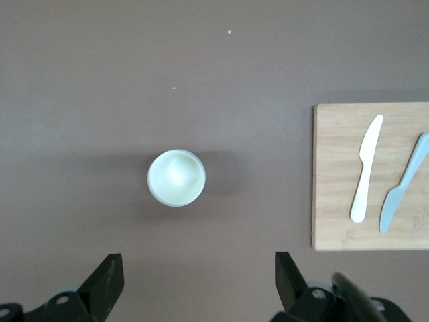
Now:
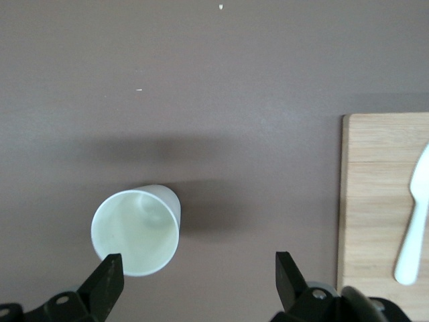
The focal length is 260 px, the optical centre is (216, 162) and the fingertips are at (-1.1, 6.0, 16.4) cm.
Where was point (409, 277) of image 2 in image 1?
[360, 217]
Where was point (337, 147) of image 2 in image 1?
[310, 127]
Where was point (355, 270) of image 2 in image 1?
[323, 213]
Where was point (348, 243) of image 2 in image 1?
[318, 194]
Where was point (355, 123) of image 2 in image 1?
[321, 110]
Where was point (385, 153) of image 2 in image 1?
[342, 131]
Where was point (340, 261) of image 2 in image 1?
[313, 208]
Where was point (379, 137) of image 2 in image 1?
[338, 120]
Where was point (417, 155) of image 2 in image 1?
[364, 132]
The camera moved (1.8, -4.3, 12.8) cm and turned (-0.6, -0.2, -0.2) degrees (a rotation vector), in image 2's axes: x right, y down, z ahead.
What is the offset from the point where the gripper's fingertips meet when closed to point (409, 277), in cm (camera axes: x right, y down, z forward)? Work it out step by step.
In image 1: (360, 217)
Lens distortion: small
Without the rotation = (360, 217) rotated by (0.6, 0.2, 0.2) degrees = (361, 215)
Shift in y = 215 - 277 = -62 px
Pixels from centre = 215 - 162 = 53 px
Depth = (focal length * move down - pixels from centre * move ahead) / shift = (260 * (-4.3) - 53 * 12.8) / (-62) = (-1118 - 678.4) / (-62) = -1796.4 / (-62) = 29.0 cm
Right of the camera: about 21.9 cm
Down from the camera: about 13.0 cm
From the fingertips = (right, down, depth) - fingertips = (21.9, 13.0, 29.0) - (-1.1, 6.0, 16.4) = (23.0, 7.0, 12.6) cm
Between the fingers? no
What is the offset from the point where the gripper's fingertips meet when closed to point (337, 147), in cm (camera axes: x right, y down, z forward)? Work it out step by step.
In image 1: (310, 127)
Lens distortion: small
Without the rotation = (310, 127) rotated by (0.6, 0.2, 0.2) degrees = (311, 125)
Shift in x = 311 - 337 = -26 px
Pixels from centre = 311 - 216 = 95 px
Depth = (focal length * move right - pixels from centre * move ahead) / shift = (260 * 1.8 - 95 * 12.8) / (-26) = (468 - 1216) / (-26) = -748 / (-26) = 28.8 cm
Right of the camera: about 13.6 cm
Down from the camera: about -1.7 cm
From the fingertips = (right, down, depth) - fingertips = (13.6, -1.7, 28.8) - (-1.1, 6.0, 16.4) = (14.7, -7.7, 12.4) cm
Between the fingers? no
